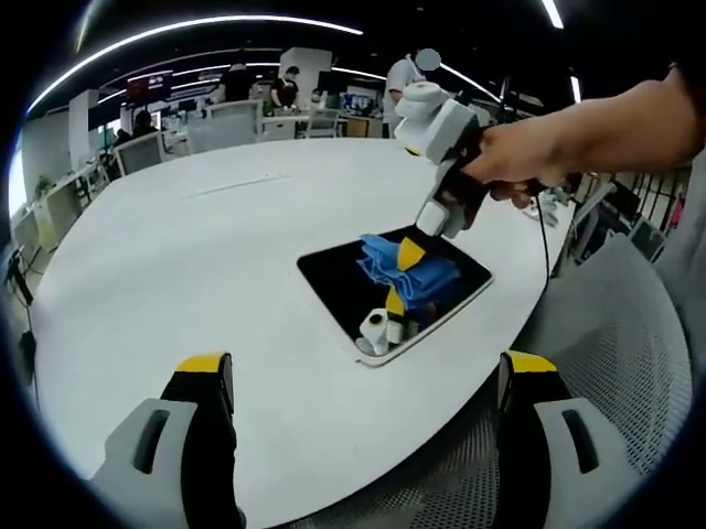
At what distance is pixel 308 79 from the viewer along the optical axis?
11.677ft

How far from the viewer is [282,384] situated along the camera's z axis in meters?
0.17

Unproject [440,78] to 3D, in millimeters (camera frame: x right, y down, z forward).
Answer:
(1621, -3845, 3603)

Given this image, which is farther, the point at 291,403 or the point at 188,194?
the point at 188,194

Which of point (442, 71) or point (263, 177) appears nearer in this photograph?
point (263, 177)

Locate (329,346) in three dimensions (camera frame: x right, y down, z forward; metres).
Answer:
(-0.031, 0.078, 0.204)

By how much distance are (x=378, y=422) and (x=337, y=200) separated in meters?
0.41

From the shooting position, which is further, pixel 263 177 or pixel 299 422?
pixel 263 177

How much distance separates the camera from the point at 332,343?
20.7 cm

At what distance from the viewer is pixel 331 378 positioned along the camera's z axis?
7.04 inches

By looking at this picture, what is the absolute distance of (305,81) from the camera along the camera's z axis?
3550 mm

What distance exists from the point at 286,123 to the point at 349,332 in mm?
3076

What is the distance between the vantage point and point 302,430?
13.8 cm

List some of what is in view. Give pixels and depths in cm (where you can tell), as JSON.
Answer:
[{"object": "dark rectangular mirror", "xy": [341, 281]}, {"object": "big round white table", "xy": [198, 254], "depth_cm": 28.2}]

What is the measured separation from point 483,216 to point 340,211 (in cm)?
34.7

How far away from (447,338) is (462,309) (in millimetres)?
54

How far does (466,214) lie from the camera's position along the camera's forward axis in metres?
0.21

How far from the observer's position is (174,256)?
0.888ft
